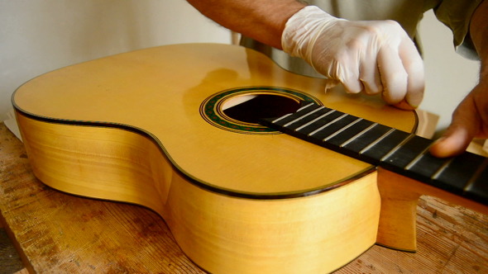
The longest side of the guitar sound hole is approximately 9.0cm.
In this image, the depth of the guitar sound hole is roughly 54.9cm.
